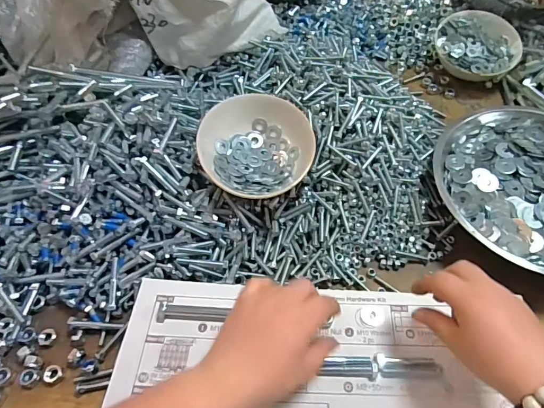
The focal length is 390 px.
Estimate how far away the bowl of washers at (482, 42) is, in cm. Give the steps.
Opposite edges: (432, 44), (522, 44)
True size ~ 15.1 cm
Size in the image = 522 - 432 = 90 px
Depth = focal length * true size / size in the image = 390 * 15.1 / 90 = 65.4 cm
